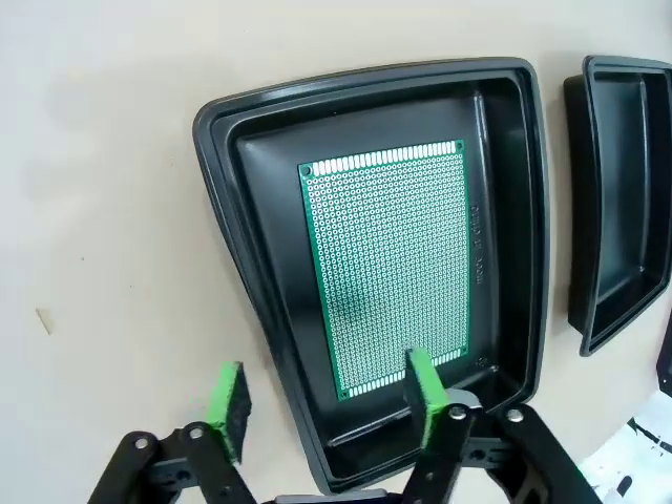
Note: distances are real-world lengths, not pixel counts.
distance from pixel (614, 179) to pixel (327, 266)? Tell me briefly.
Answer:
Just about 8.3 inches.
From where this photo was taken, how far away is pixel (421, 183)? Answer in a sentence.
Answer:
I'd say 6.4 inches.
How far is pixel (528, 374) from me, looking through this camera? Answer in a sentence.
Answer:
The depth is 7.6 inches.
Let me know the depth of pixel (327, 266). Tell me briefly.
Answer:
6.3 inches, roughly.
